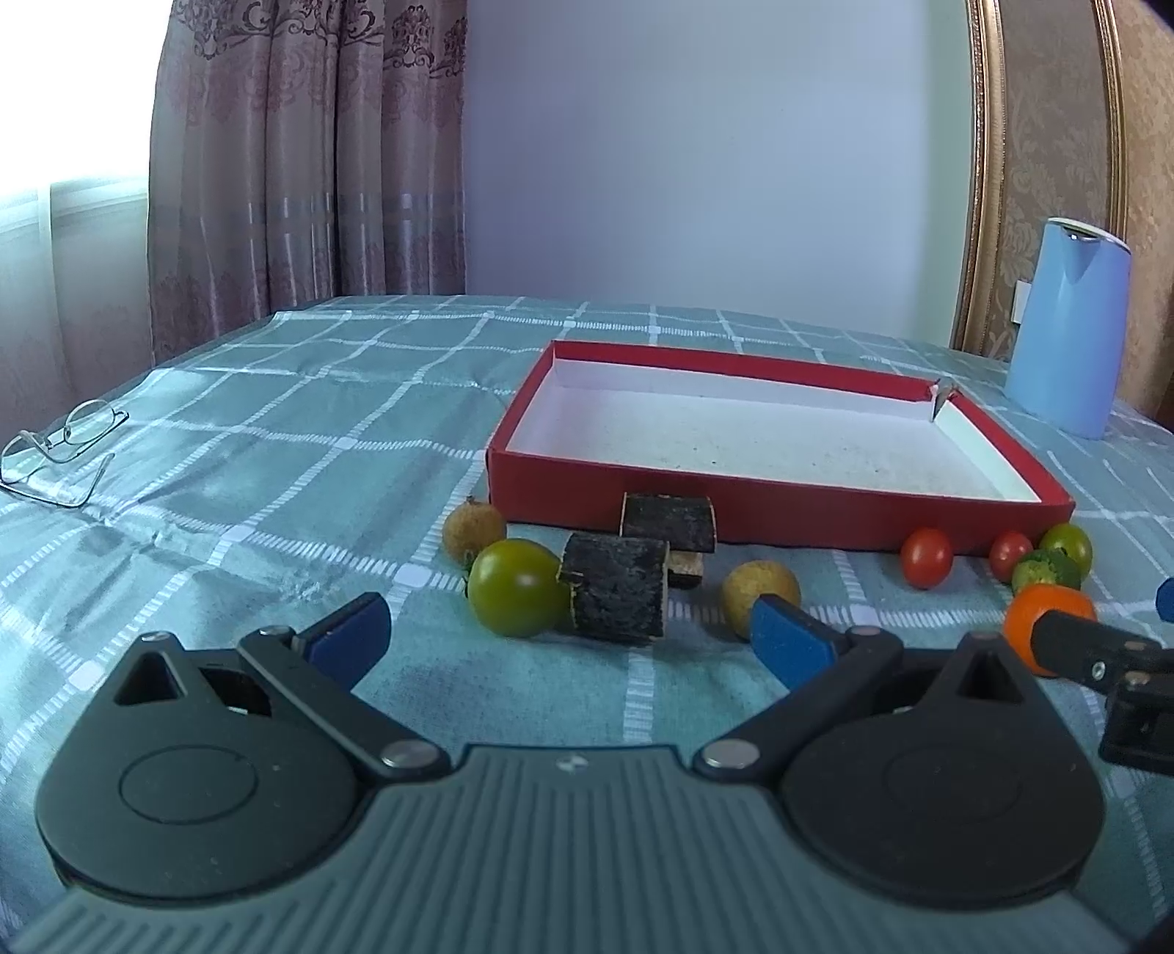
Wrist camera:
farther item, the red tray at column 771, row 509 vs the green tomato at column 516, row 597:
the red tray
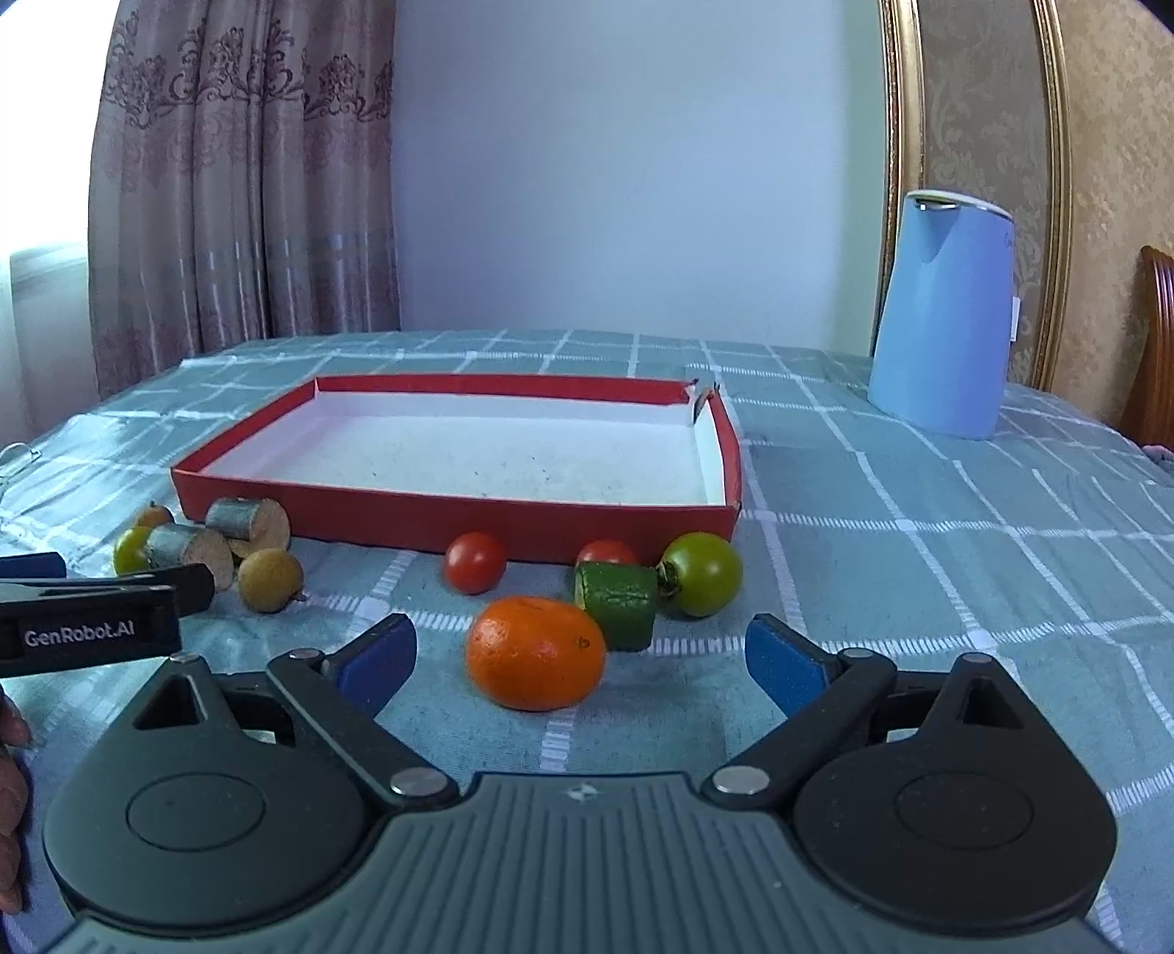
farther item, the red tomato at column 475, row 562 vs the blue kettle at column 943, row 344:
the blue kettle
